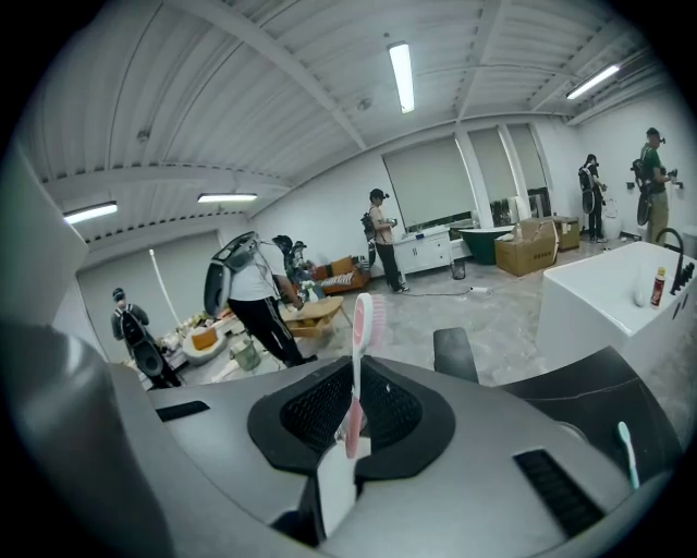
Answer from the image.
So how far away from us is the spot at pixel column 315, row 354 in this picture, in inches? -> The spot at pixel column 315, row 354 sits about 66.4 in away.
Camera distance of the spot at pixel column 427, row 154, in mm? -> It's about 2621 mm away.
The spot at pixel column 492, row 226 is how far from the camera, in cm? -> Looks like 261.0 cm.
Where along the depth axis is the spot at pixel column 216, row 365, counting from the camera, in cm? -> The depth is 196.7 cm.
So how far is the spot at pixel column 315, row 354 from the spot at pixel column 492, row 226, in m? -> Approximately 3.742 m.
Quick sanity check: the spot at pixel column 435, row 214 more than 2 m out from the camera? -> Yep.
